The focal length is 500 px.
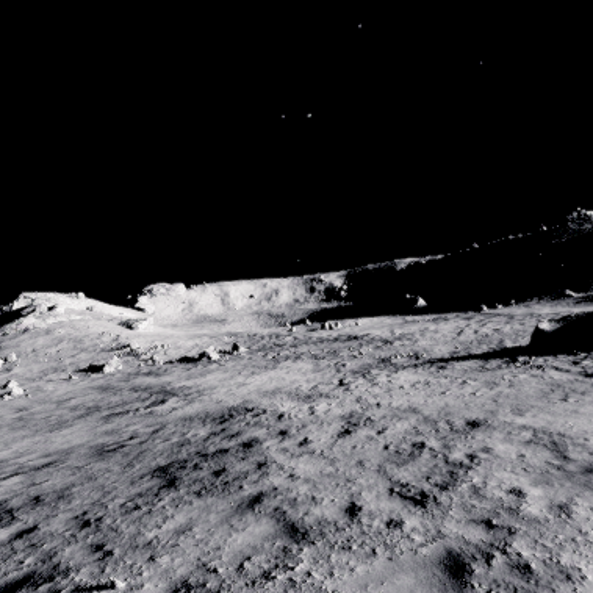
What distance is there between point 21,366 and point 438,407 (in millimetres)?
59684

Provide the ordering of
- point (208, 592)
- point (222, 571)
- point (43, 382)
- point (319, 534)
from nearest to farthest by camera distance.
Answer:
point (208, 592), point (222, 571), point (319, 534), point (43, 382)

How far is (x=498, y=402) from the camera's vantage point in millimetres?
16404

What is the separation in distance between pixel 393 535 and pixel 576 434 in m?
6.43

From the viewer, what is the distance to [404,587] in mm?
6187

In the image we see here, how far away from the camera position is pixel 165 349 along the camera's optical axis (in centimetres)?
6675

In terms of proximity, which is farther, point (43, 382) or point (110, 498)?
point (43, 382)

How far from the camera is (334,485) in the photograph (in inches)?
395

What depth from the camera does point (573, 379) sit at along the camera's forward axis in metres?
19.1

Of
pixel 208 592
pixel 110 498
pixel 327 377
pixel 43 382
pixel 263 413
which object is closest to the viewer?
pixel 208 592

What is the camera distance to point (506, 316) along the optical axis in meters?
58.8

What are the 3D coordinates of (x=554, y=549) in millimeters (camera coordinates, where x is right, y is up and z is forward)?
(3057, -3020, 6777)

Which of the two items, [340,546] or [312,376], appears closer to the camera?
[340,546]

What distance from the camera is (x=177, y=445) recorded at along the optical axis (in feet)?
49.7

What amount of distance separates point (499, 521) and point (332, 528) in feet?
7.72

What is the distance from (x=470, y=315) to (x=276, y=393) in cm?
5161

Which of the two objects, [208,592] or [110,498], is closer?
[208,592]

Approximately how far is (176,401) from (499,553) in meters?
20.6

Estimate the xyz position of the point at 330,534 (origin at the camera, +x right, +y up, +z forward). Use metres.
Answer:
(0.44, -3.44, 7.84)

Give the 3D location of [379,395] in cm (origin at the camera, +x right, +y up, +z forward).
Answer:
(308, -376, 2046)

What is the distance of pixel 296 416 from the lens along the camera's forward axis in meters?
17.7

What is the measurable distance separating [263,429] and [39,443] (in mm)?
8326

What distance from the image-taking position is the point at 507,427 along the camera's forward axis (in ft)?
43.2
